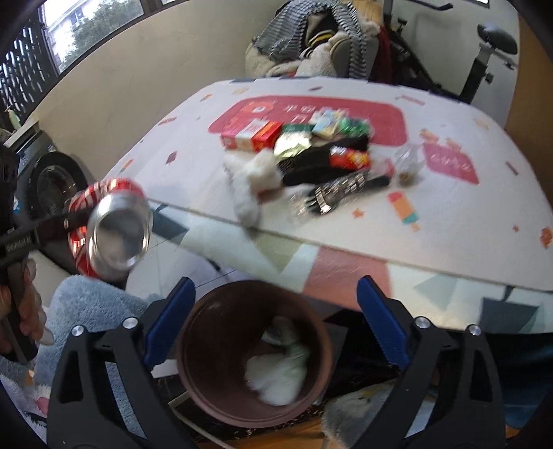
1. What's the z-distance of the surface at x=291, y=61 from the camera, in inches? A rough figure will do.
around 30 in
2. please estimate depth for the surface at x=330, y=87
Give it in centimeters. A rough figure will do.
around 44 cm
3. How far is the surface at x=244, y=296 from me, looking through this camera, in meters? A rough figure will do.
around 0.40 m
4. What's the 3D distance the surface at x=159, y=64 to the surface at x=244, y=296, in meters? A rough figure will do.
around 1.19 m
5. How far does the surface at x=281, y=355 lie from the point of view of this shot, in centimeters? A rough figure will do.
around 41 cm
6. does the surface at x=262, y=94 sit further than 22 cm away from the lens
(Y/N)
Y
